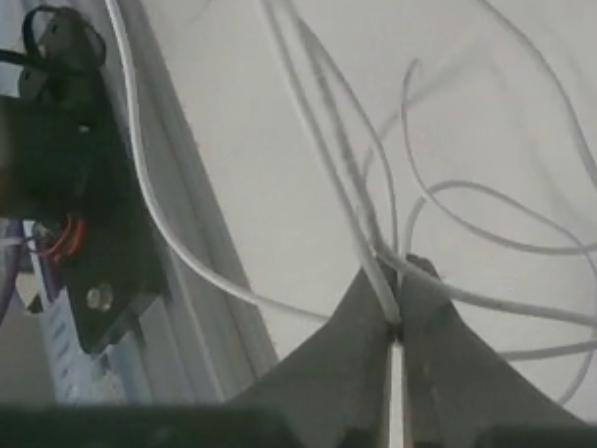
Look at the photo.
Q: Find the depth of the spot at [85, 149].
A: 40.4 cm.
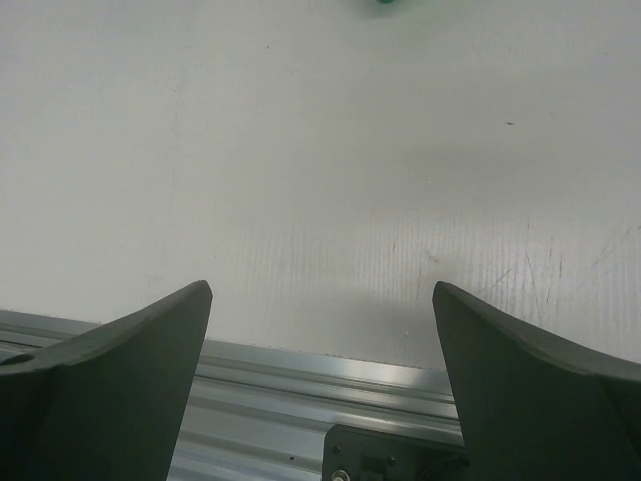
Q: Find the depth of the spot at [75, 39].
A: 40.9 cm.
